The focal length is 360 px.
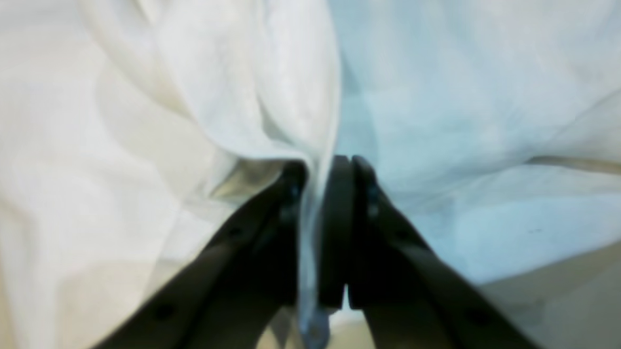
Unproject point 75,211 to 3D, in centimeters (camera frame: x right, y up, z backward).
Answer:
(-9.8, -1.6, -15.4)

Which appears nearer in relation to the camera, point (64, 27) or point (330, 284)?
point (330, 284)

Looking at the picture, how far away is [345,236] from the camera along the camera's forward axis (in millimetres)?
96

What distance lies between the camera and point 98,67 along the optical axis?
0.513 ft

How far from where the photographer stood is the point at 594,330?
0.195 metres

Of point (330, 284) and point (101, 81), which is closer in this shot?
point (330, 284)

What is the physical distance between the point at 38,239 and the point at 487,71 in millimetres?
211

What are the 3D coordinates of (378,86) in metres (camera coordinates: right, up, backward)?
(0.031, 0.039, -0.162)

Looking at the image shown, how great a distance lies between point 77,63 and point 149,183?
56 mm

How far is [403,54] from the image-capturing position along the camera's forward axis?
0.535 feet

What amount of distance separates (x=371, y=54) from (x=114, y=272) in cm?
14.7

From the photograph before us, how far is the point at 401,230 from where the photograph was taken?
0.282ft

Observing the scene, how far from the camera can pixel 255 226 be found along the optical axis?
3.46 inches

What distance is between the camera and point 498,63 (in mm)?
165

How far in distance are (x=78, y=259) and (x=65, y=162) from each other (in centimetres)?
4.1

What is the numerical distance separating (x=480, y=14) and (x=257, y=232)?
0.496ft

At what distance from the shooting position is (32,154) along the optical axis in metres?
0.153

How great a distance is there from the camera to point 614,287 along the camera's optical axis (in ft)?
0.642

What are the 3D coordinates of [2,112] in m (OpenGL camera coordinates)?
(-0.128, 0.025, -0.156)

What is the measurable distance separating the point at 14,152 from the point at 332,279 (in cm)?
14.6

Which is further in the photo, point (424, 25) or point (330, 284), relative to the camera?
point (424, 25)
